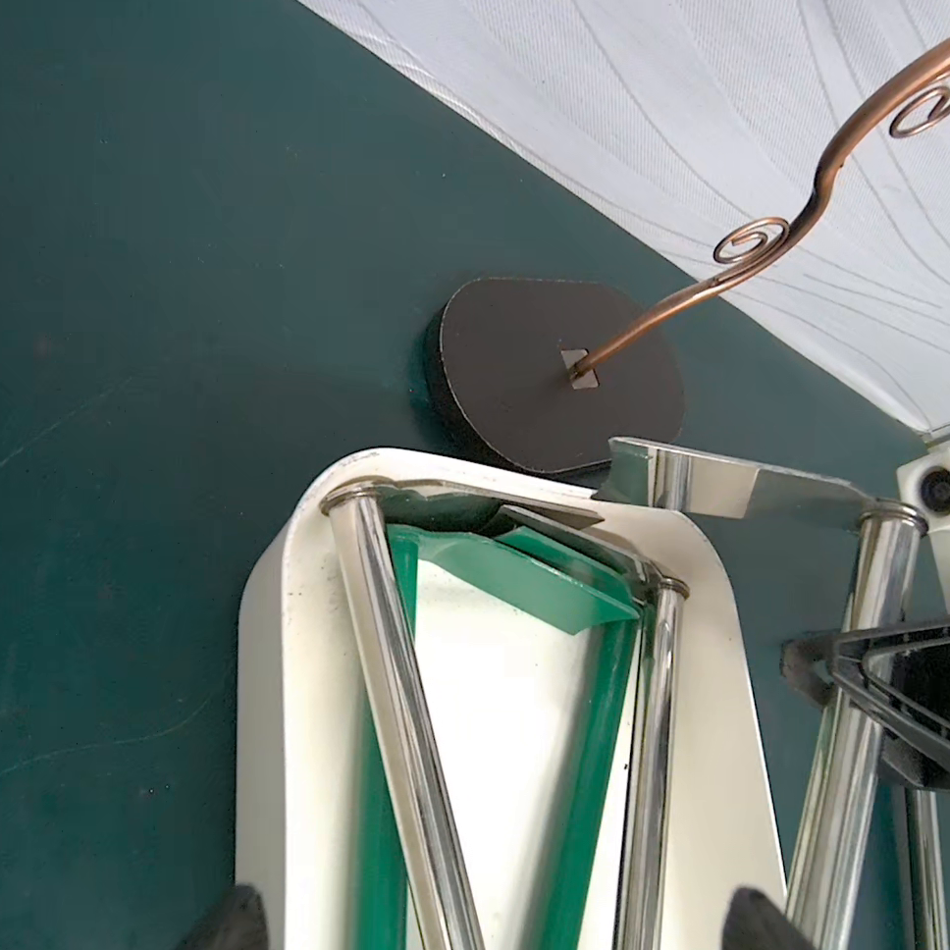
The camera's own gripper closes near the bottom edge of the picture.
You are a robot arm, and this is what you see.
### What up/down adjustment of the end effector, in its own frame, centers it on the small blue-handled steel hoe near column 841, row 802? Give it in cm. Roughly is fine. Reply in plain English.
Move the gripper 9 centimetres down.

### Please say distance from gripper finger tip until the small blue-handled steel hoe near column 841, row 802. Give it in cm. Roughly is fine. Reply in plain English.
Looks like 19 centimetres.

